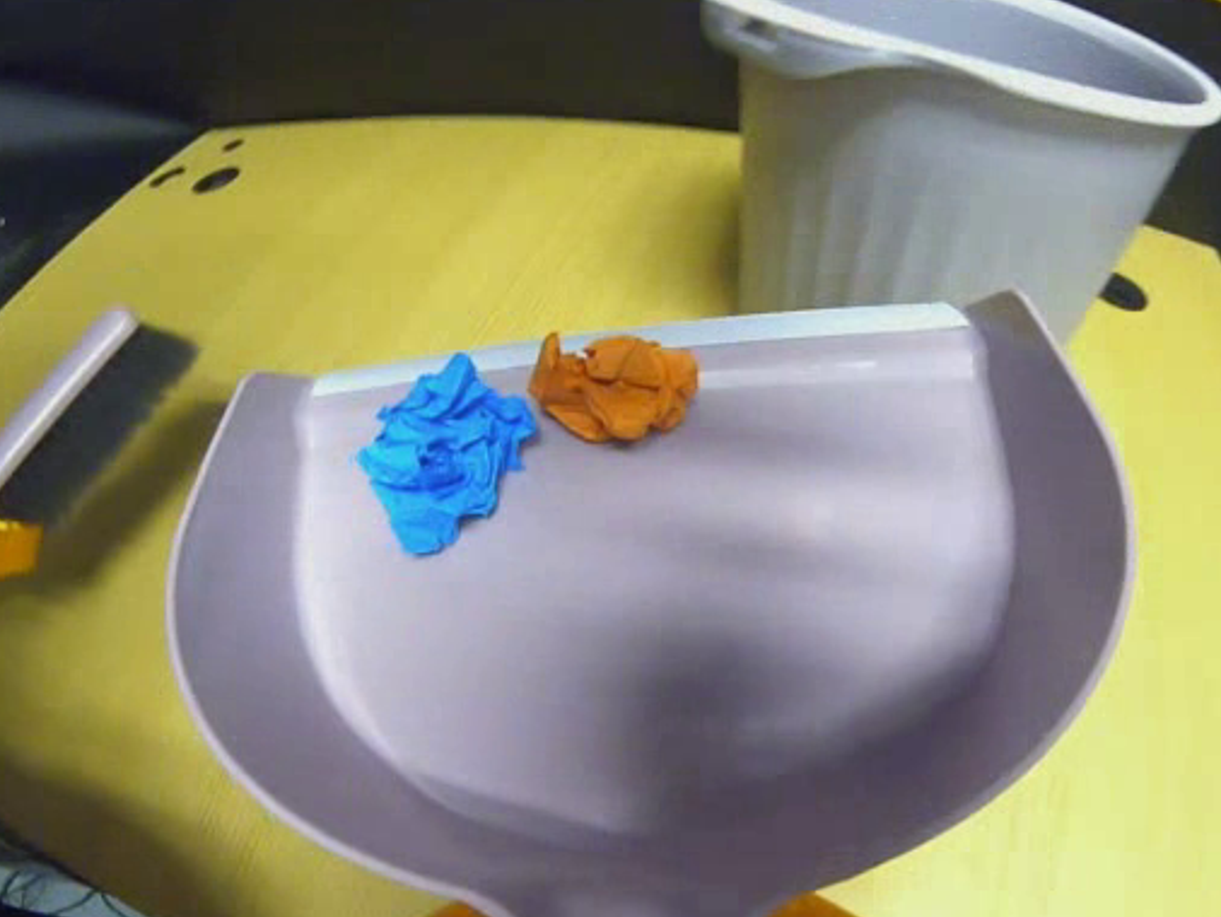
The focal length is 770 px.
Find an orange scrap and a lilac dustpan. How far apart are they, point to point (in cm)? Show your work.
Orange scrap: pixel (614, 384), depth ≈ 17.2 cm
Lilac dustpan: pixel (672, 618), depth ≈ 15.5 cm
Gap in the image plane ≈ 6.0 cm
Depth gap = 17.2 - 15.5 = 1.7 cm
Distance = sqrt(gap in the image plane^2 + depth gap^2) = sqrt(6.0^2 + 1.7^2) = 6.2 cm
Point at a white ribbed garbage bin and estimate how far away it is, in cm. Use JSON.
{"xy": [925, 150], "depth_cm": 20.1}
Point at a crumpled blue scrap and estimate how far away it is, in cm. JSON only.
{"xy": [442, 447], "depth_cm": 17.5}
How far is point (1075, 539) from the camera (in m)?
0.127
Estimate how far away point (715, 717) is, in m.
0.145
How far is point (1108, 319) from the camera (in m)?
0.381
